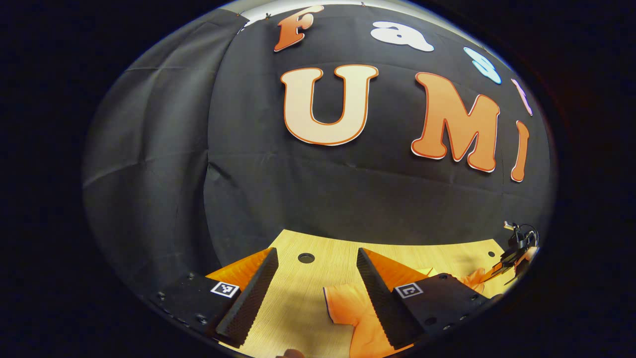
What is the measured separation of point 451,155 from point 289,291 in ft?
2.090

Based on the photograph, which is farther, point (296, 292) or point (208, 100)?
point (208, 100)

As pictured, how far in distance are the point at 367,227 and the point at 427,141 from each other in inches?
15.19

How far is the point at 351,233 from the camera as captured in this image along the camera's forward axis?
0.566 meters

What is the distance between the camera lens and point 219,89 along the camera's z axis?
1.308 ft

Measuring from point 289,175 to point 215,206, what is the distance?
1.072 ft

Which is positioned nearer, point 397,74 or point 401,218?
point 397,74

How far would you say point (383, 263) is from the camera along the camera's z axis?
106mm

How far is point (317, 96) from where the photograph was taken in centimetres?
42.5

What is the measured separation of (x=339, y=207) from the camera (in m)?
0.535

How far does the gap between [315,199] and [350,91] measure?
41.6cm

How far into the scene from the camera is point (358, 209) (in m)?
0.521

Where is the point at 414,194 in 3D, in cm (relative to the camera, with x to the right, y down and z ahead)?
(31.1, 4.0, 44.9)

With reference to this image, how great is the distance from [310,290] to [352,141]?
0.483 metres

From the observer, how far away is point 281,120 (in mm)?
483

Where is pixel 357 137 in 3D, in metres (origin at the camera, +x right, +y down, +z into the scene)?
(0.113, -0.152, 0.434)

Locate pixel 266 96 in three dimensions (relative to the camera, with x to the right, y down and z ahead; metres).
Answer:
(-0.179, -0.343, 0.451)

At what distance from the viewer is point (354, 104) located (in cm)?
40.0

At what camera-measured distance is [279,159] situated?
52.8cm

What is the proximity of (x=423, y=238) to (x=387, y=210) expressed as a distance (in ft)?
0.779

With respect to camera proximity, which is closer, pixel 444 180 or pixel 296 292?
pixel 296 292
